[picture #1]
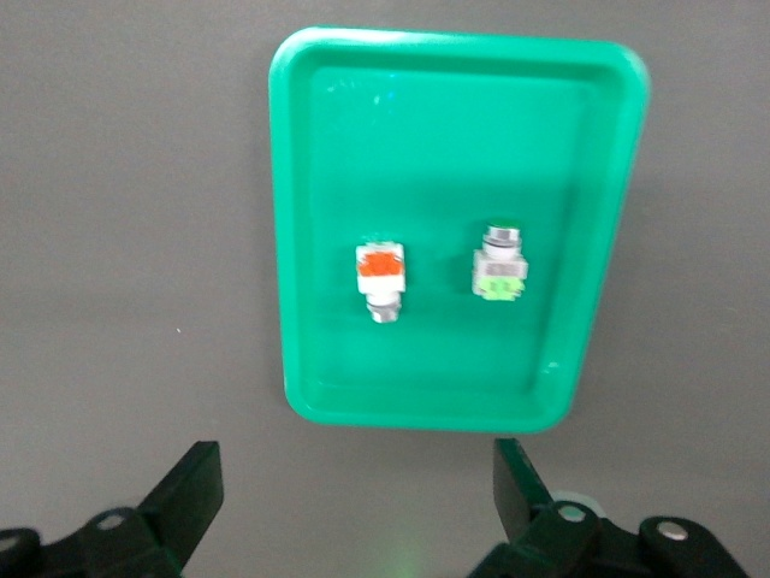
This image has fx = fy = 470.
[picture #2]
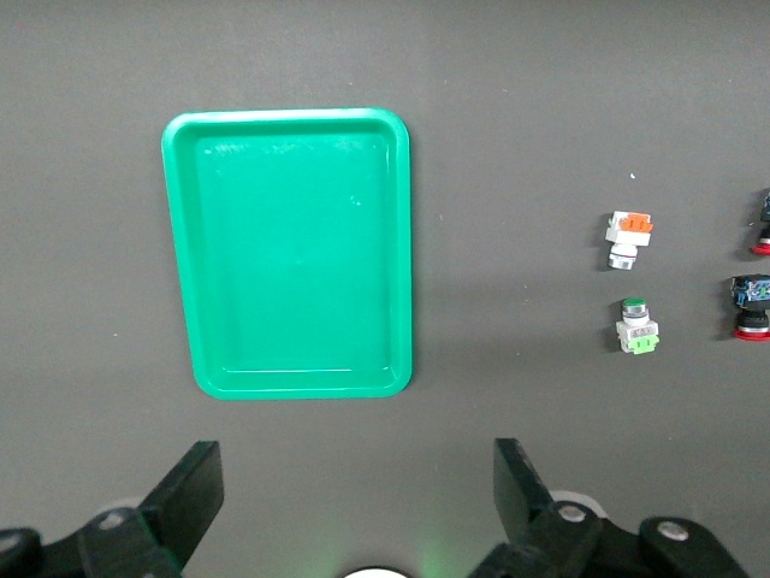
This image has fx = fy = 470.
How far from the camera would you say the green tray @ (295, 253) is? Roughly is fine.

approximately 55 cm

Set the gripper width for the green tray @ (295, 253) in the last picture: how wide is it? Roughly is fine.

approximately 27 cm

